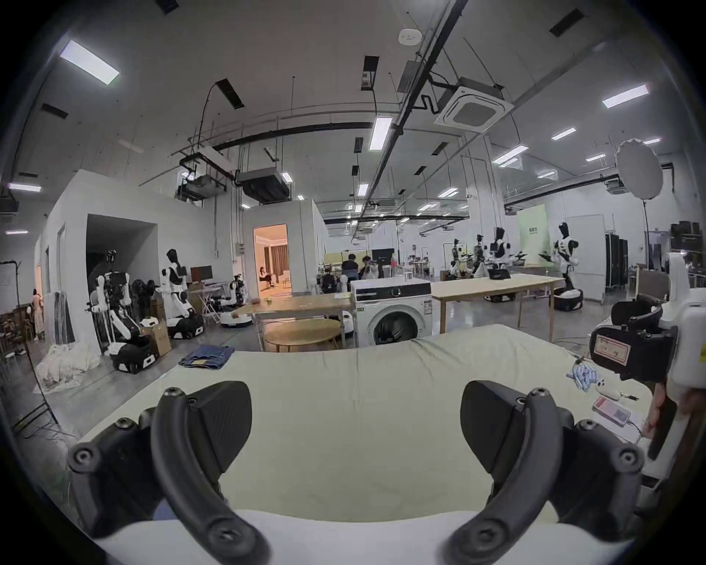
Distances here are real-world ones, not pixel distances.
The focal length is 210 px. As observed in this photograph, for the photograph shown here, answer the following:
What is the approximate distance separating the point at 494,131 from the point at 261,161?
833.3 centimetres

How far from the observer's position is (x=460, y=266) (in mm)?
6319

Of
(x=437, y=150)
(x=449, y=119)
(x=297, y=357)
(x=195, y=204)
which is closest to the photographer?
(x=297, y=357)

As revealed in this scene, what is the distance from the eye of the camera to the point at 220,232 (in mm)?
5247

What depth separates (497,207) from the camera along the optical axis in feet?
18.146

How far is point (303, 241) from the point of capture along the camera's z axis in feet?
20.467

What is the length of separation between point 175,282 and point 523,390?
4.261 m

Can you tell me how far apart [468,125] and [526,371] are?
385.0cm

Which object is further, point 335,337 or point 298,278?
point 298,278

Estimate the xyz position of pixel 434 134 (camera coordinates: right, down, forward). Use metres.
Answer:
(2.756, -5.057, 5.624)

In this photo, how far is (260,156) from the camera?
6.226m

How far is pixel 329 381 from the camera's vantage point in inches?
30.90

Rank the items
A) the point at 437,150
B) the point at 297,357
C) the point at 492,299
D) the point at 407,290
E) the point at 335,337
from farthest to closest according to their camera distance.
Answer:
the point at 437,150 > the point at 492,299 > the point at 335,337 > the point at 407,290 > the point at 297,357

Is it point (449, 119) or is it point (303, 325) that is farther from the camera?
point (449, 119)

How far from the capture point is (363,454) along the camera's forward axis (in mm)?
404

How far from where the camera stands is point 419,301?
1.511m

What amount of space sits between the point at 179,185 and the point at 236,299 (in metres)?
3.934

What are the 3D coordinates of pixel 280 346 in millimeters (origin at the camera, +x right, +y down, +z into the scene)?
(-675, 583, 1800)

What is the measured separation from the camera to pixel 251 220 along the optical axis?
19.677 ft

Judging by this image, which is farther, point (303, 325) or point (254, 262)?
point (254, 262)

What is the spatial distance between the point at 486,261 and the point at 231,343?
5769 millimetres

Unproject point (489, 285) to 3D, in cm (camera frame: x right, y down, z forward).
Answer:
(127.9, 2.8, 170.5)

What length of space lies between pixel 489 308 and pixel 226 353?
4.179 meters
